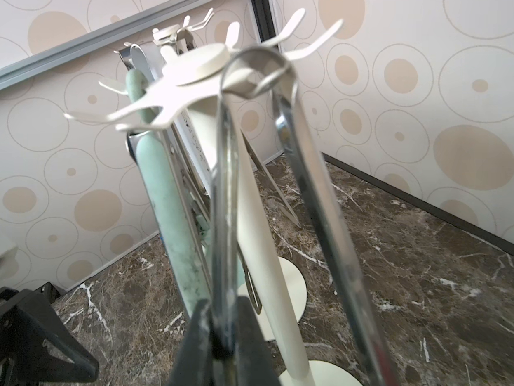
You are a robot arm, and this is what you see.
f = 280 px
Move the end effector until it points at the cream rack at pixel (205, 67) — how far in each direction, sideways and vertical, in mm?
7mm to the left and 70mm up
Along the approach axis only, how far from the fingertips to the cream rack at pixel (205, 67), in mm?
38mm
